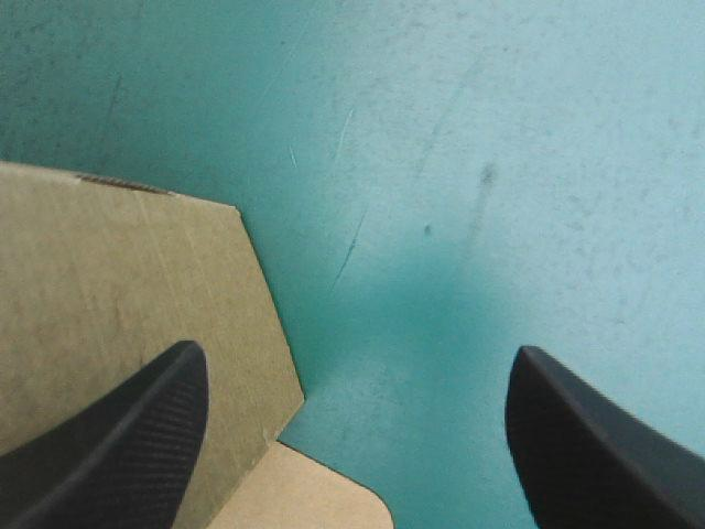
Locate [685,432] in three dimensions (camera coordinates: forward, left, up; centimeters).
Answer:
(24.1, -14.7, -8.5)

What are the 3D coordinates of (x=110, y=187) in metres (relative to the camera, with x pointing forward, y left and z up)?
(0.163, 0.072, 0.015)

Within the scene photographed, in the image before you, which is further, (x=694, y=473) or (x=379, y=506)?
(x=379, y=506)

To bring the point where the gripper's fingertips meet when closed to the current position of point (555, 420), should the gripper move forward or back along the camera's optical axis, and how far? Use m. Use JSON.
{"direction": "back", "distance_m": 0.025}

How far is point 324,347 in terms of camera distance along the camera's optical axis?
0.266m

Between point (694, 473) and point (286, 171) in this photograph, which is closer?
point (694, 473)

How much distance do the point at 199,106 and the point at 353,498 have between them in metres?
0.207

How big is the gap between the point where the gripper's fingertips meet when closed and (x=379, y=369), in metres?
0.143

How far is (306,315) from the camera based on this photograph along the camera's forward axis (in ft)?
0.879

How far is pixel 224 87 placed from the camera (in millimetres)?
275

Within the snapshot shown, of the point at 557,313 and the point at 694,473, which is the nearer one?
the point at 694,473

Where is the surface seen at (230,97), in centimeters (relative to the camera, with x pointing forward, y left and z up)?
(27.5, 6.0, 7.1)

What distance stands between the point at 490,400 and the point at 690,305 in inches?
3.81

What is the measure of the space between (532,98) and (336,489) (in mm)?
207

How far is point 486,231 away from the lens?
0.255 m

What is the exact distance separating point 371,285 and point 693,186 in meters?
0.150

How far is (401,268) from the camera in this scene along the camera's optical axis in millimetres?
261

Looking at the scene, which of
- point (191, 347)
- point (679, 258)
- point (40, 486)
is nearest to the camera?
point (40, 486)

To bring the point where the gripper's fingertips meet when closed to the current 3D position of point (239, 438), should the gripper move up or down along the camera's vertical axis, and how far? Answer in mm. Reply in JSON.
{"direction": "down", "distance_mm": 37}

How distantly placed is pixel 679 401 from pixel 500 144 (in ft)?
0.453

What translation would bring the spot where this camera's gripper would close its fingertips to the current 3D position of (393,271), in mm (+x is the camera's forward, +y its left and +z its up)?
(139, -19, 16)

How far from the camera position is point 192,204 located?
217 mm

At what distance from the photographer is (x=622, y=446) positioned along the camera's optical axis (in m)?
0.081

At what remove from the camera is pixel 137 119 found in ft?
0.925

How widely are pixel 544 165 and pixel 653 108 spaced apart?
5.2 cm

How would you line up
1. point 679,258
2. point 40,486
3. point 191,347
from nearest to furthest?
point 40,486 → point 191,347 → point 679,258

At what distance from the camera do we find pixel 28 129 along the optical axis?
29.1 cm
